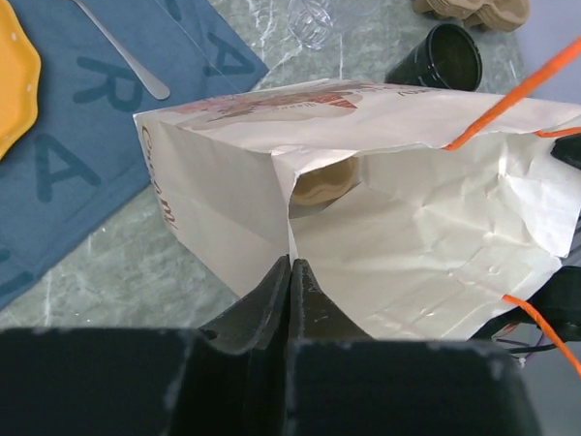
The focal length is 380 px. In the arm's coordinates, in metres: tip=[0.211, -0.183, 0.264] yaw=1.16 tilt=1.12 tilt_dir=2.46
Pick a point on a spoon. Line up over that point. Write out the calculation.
Spoon: at (158, 89)
Spot straight below the gripper: (246, 269)
Error right in the picture ~ -0.033 m
Error up in the picture ~ 0.181 m
Picture right, in the arm's axes = (cos(yaw), sin(yaw)) = (cos(1.16), sin(1.16)) = (0.399, 0.917)
Picture up, in the arm's axes = (-sin(yaw), cos(yaw)) = (-0.917, 0.399)
Move = error right * picture right + error up * picture up = -0.033 * (0.399, 0.917) + 0.181 * (-0.917, 0.399) = (-0.179, 0.042) m
Target = tip + move = (0.211, -0.183) + (-0.179, 0.042) = (0.032, -0.141) m
Length of the move = sqrt((-0.179)**2 + 0.042**2) = 0.184 m
Lined up already (within 0.02 m)? 0.184 >= 0.02, so no
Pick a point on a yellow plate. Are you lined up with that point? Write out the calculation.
Yellow plate: at (20, 60)
Spot straight below the gripper: (246, 269)
Error right in the picture ~ -0.142 m
Error up in the picture ~ 0.173 m
Picture right, in the arm's axes = (cos(yaw), sin(yaw)) = (cos(1.16), sin(1.16)) = (0.399, 0.917)
Picture up, in the arm's axes = (-sin(yaw), cos(yaw)) = (-0.917, 0.399)
Move = error right * picture right + error up * picture up = -0.142 * (0.399, 0.917) + 0.173 * (-0.917, 0.399) = (-0.215, -0.061) m
Target = tip + move = (0.211, -0.183) + (-0.215, -0.061) = (-0.004, -0.244) m
Length of the move = sqrt((-0.215)**2 + (-0.061)**2) = 0.223 m
Lined up (within 0.02 m)? 0.223 >= 0.02, so no
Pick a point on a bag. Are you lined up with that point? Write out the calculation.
Bag: at (438, 232)
Spot straight below the gripper: (246, 269)
Error right in the picture ~ 0.162 m
Error up in the picture ~ 0.034 m
Picture right, in the arm's axes = (cos(yaw), sin(yaw)) = (cos(1.16), sin(1.16)) = (0.399, 0.917)
Picture up, in the arm's axes = (-sin(yaw), cos(yaw)) = (-0.917, 0.399)
Move = error right * picture right + error up * picture up = 0.162 * (0.399, 0.917) + 0.034 * (-0.917, 0.399) = (0.033, 0.162) m
Target = tip + move = (0.211, -0.183) + (0.033, 0.162) = (0.244, -0.021) m
Length of the move = sqrt(0.033**2 + 0.162**2) = 0.165 m
Lined up (within 0.02 m)? 0.165 >= 0.02, so no
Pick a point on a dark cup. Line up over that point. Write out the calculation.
Dark cup: at (446, 62)
Spot straight below the gripper: (246, 269)
Error right in the picture ~ 0.299 m
Error up in the picture ~ 0.277 m
Picture right, in the arm's axes = (cos(yaw), sin(yaw)) = (cos(1.16), sin(1.16)) = (0.399, 0.917)
Picture up, in the arm's axes = (-sin(yaw), cos(yaw)) = (-0.917, 0.399)
Move = error right * picture right + error up * picture up = 0.299 * (0.399, 0.917) + 0.277 * (-0.917, 0.399) = (-0.135, 0.385) m
Target = tip + move = (0.211, -0.183) + (-0.135, 0.385) = (0.076, 0.202) m
Length of the move = sqrt((-0.135)**2 + 0.385**2) = 0.408 m
Lined up already (within 0.02 m)? 0.408 >= 0.02, so no
